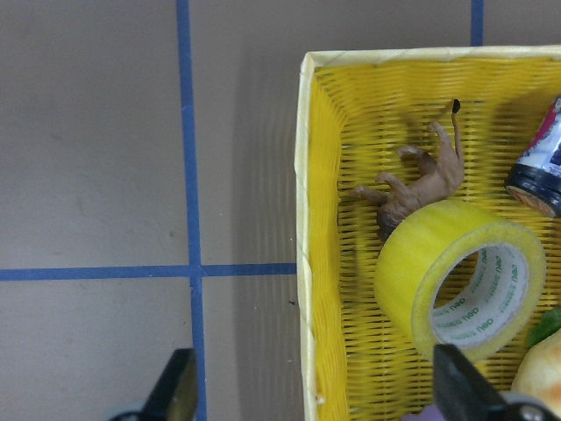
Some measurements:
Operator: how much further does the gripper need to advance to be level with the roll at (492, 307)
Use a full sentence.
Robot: The approach-axis offset between the TCP and the roll at (492, 307) is 0.145m.
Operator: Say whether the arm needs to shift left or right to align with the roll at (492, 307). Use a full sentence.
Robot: Measured against the claw, the roll at (492, 307) lies right.
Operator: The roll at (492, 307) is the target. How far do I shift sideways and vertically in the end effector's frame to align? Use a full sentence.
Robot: The in-plane displacement from the gripper axis to the roll at (492, 307) amounts to 0.147m to the right and 0.029m down.
